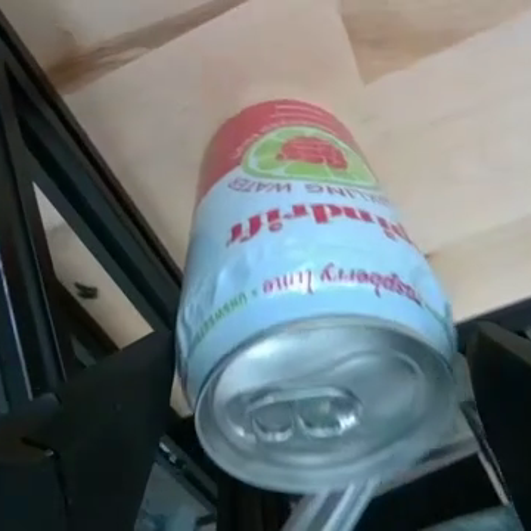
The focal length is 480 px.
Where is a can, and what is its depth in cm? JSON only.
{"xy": [300, 319], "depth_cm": 9.0}
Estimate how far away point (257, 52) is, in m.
0.18
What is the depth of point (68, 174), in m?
0.19
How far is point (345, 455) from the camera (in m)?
0.11
